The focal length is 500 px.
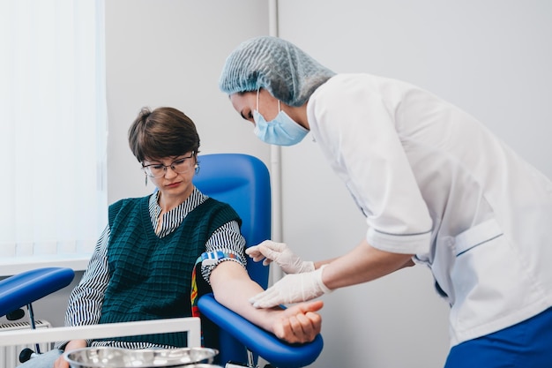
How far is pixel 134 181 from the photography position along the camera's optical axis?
96.4 inches

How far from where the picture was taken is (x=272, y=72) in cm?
112

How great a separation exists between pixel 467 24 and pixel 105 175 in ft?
5.70

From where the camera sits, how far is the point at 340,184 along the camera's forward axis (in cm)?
201

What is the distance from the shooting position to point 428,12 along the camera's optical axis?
1521 millimetres

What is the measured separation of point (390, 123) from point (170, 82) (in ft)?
6.02

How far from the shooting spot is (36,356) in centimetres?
145

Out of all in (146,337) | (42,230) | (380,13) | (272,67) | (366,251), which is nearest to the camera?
(366,251)

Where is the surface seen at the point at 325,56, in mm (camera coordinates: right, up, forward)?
(211, 538, 2105)

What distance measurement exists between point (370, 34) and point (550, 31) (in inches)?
29.4

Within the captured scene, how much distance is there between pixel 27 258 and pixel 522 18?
2.16m

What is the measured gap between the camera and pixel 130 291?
1.58 metres

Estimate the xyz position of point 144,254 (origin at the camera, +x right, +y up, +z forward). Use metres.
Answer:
(-0.43, -0.23, 1.62)

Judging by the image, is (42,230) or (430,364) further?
(42,230)

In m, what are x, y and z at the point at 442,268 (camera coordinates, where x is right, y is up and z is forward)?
(0.34, -0.18, 1.03)

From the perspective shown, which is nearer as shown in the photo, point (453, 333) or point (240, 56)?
point (453, 333)

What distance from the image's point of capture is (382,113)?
2.96 ft

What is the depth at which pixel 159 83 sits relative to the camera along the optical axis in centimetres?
250

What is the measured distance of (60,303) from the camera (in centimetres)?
234

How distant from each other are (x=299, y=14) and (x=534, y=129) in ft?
4.80

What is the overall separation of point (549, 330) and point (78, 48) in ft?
7.30

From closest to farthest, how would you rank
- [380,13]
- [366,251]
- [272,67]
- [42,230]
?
[366,251] → [272,67] → [380,13] → [42,230]
